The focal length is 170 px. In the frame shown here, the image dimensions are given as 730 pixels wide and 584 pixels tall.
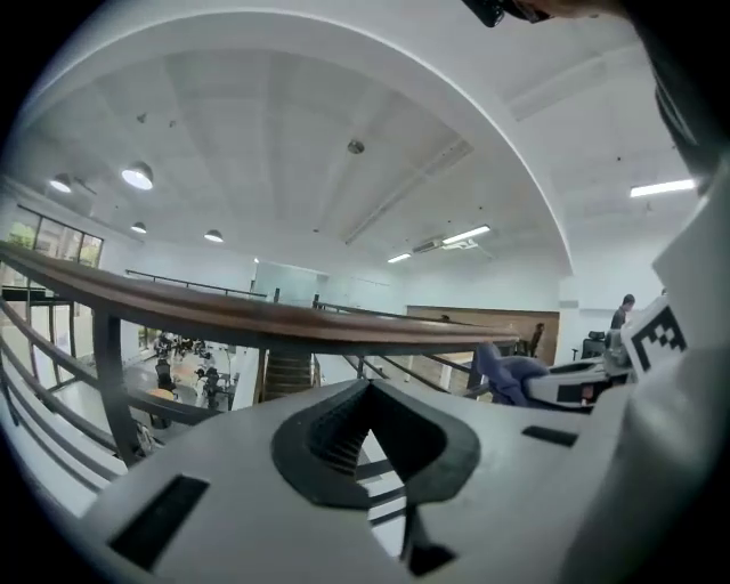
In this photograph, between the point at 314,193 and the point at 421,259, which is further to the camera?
the point at 421,259

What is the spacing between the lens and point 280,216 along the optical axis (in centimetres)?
516.3

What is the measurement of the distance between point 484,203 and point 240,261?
25.397ft

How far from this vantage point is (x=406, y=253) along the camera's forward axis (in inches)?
213.79

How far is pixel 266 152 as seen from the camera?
253.2 centimetres

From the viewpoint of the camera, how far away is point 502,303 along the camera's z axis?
388.4 cm

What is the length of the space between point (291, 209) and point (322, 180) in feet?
6.166

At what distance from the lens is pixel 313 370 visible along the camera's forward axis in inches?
188.62

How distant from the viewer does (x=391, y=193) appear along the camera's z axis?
3586 mm

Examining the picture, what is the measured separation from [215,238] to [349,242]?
4.438m

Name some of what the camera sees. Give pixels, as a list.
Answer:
- handrail (229, 315)

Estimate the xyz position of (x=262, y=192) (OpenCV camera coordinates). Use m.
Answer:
(-2.887, -2.813, 3.853)

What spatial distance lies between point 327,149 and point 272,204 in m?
2.925

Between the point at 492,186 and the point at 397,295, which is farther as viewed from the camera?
the point at 397,295

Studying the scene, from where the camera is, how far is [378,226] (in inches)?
197.48

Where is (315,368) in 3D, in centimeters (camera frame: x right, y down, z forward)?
(-144.3, 196.9, 432.0)

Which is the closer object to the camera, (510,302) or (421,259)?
(510,302)

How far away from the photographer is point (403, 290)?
7830mm
